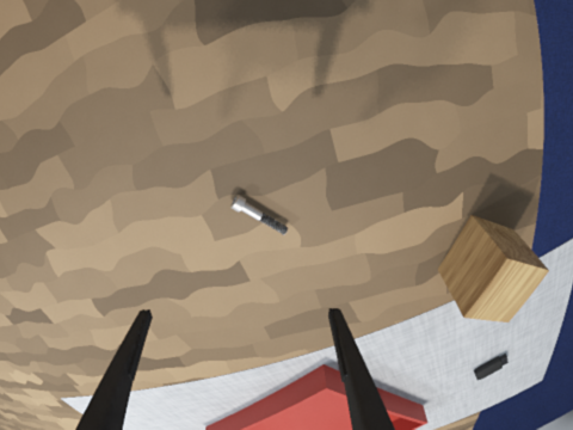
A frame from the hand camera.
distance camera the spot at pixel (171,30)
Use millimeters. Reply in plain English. 150 mm from the camera.
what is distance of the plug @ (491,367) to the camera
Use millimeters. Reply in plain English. About 314 mm from the camera.
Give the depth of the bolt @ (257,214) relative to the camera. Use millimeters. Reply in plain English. I'd estimate 201 mm.
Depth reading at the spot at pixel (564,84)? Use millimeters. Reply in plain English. I'd say 885 mm.
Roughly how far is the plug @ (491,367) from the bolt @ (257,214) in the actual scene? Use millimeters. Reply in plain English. Close to 334 mm.
